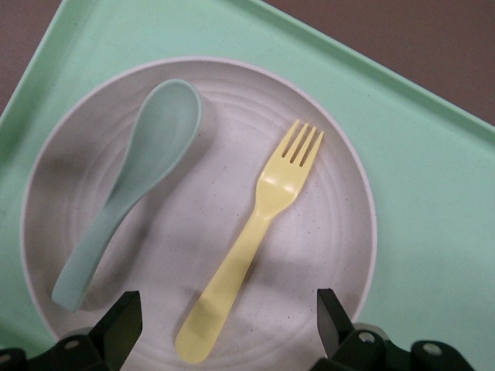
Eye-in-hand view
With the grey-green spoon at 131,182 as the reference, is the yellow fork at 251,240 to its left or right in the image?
Right
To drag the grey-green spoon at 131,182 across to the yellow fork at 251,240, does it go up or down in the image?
Down
